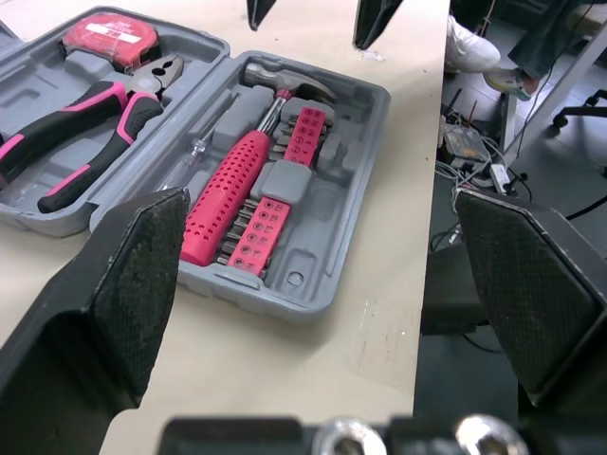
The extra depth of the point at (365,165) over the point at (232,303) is 0.053 meters.
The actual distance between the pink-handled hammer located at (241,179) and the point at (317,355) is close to 0.102 meters.
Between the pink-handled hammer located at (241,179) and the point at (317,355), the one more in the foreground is the point at (317,355).
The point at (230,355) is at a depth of 0.169 meters.
